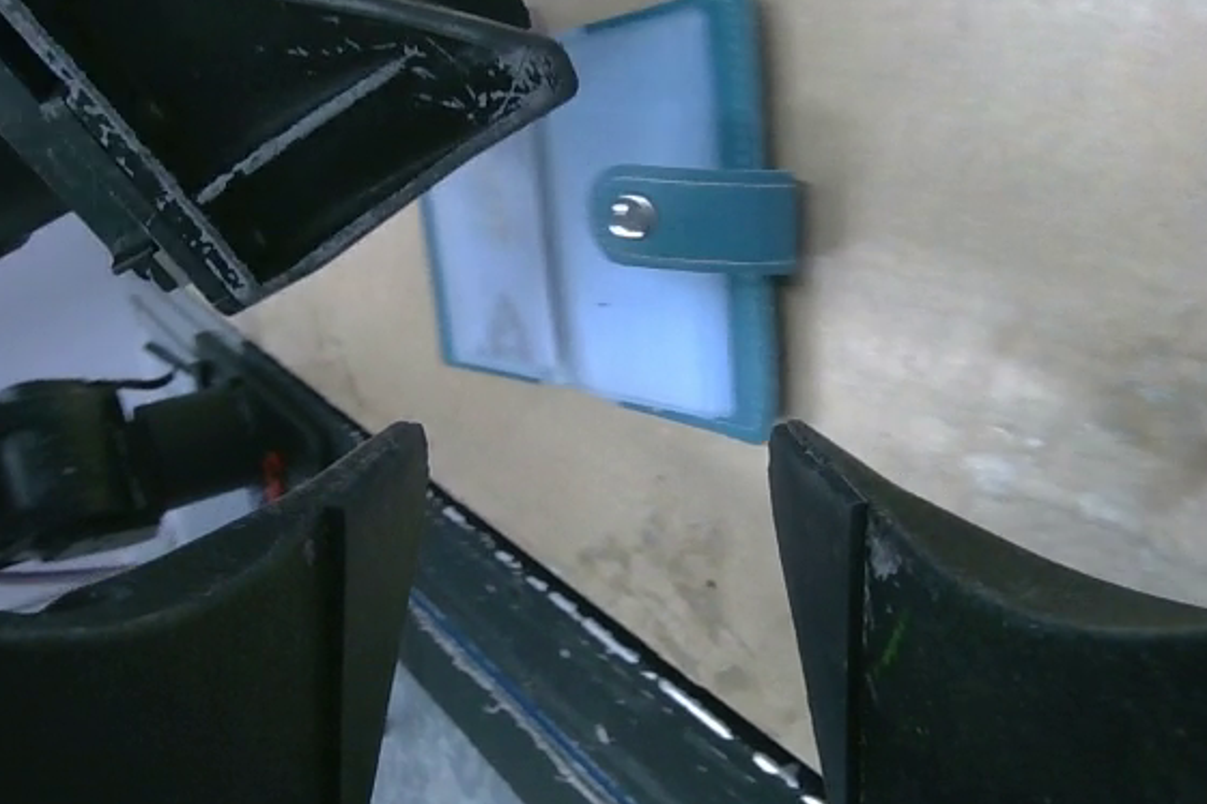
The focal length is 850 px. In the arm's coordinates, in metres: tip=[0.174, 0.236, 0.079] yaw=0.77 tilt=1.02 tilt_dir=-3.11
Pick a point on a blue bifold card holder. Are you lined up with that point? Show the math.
Blue bifold card holder: pixel (612, 250)
Where the gripper would land if lowered vertically: (833, 363)
Error right in the image ≈ -0.032 m
Error up in the image ≈ 0.026 m
Image right, in the arm's axes = (cos(yaw), sin(yaw)) = (cos(0.77), sin(0.77)) = (0.718, 0.696)
Image up, in the arm's axes = (-sin(yaw), cos(yaw)) = (-0.696, 0.718)
Move = error right × image right + error up × image up = -0.032 × (0.718, 0.696) + 0.026 × (-0.696, 0.718) = (-0.041, -0.004) m
New position = tip + move = (0.174, 0.236) + (-0.041, -0.004) = (0.133, 0.232) m
Length of the move = √((-0.041)² + (-0.004)²) = 0.041 m
Lined up (within 0.02 m)? 0.041 ≥ 0.02, so no
